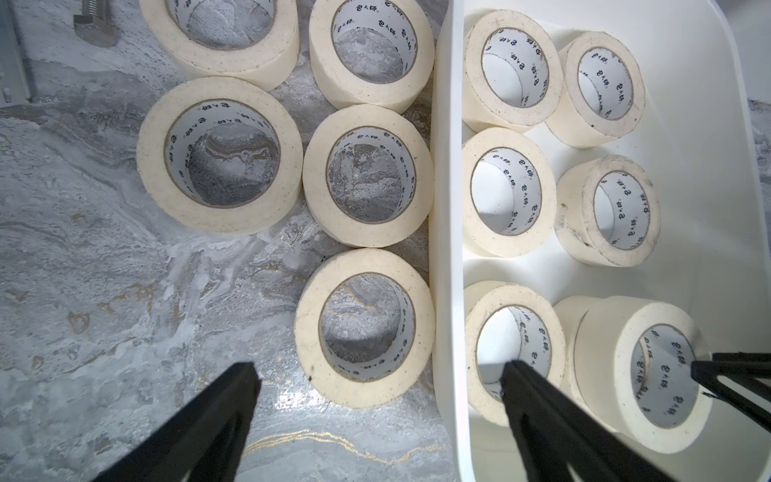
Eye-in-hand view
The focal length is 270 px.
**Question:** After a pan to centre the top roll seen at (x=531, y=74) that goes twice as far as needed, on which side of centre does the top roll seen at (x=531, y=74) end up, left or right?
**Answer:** left

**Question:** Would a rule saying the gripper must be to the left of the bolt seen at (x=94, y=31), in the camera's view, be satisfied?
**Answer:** no

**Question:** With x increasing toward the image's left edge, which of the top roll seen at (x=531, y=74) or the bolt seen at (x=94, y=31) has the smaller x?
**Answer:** the top roll

